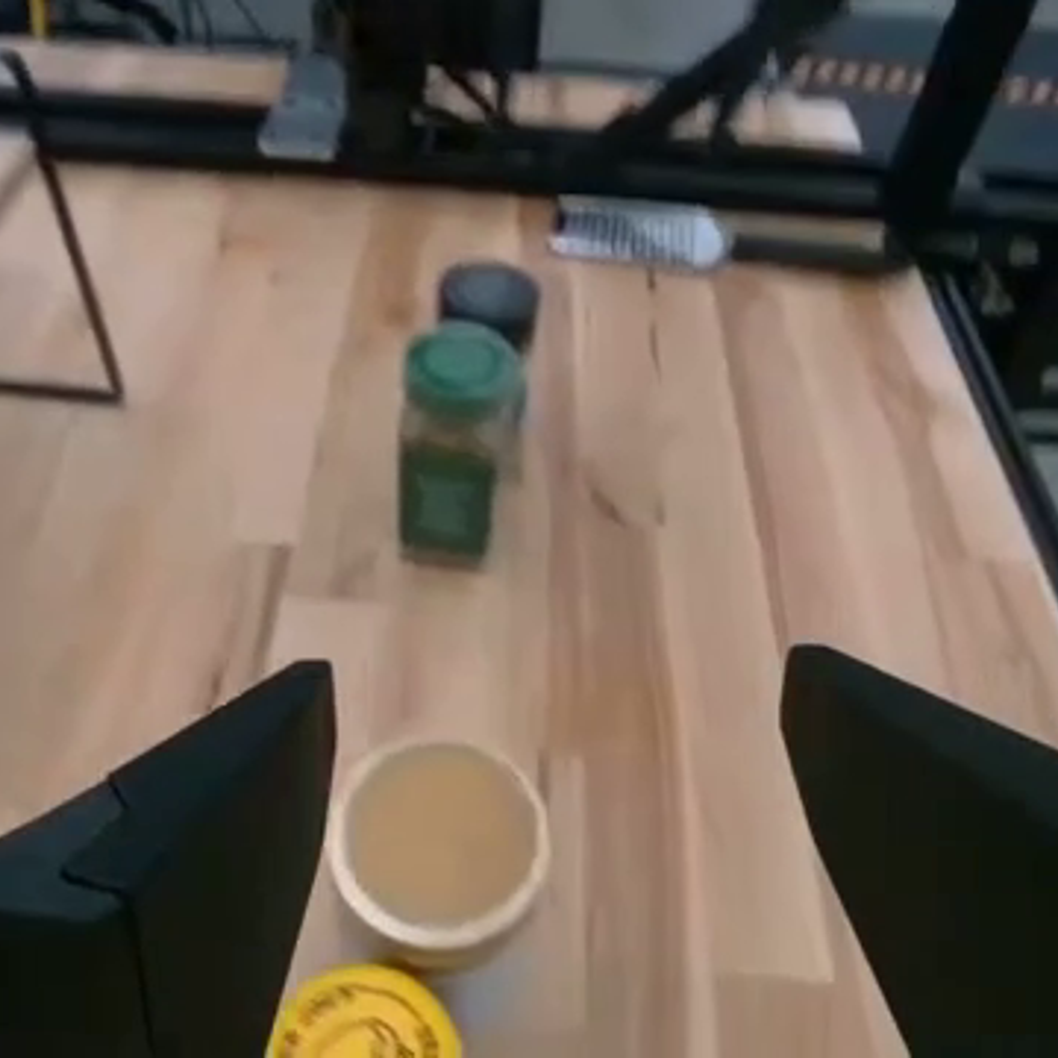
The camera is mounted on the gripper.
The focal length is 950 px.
- What's the actual width across the dark-lidded jar at x=465, y=362?
- 0.045 m.
- Which is closer to where the photo was taken from, the dark-lidded jar at x=465, y=362 or the yellow lid at x=360, y=1012?
- The yellow lid.
